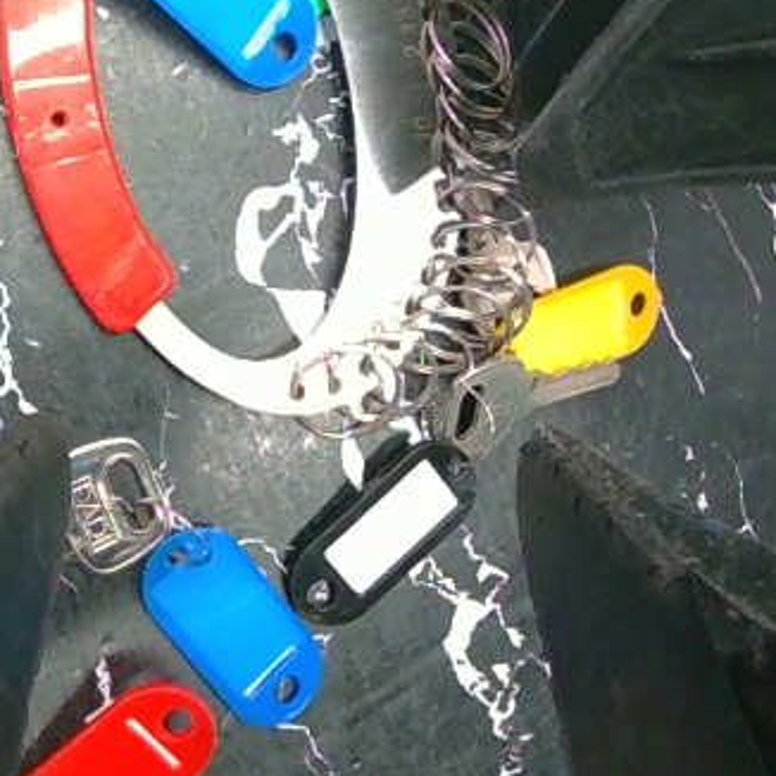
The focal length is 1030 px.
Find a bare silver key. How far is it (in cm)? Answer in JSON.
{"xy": [503, 391], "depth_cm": 23.2}
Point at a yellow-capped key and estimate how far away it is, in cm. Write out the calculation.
Position in the image: (593, 320)
Opposite edges: (572, 285), (600, 363)
Size in pixels = sqrt((600 - 572)^2 + (363 - 285)^2) = 83 px
Real size: about 2.0 cm
Distance = focal length * real size / size in pixels = 1030 * 2.0 / 83 = 24.8 cm
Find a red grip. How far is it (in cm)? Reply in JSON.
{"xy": [110, 258], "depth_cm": 19.5}
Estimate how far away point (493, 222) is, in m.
0.229
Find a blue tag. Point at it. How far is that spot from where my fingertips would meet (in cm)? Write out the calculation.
Where the fingertips would meet: pixel (288, 440), depth: about 14.9 cm
Blue tag: pixel (215, 603), depth: about 20.5 cm
Forward = object depth - fingertip depth = 20.5 - 14.9 = 5.6 cm
Right of the fingertips: about -1.5 cm
Down from the fingertips: about 3.9 cm
Total distance = sqrt(forward^2 + right^2 + down^2) = sqrt(5.6^2 + (-1.5)^2 + 3.9^2) = 7.0 cm
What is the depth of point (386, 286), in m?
0.222
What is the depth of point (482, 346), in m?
0.227
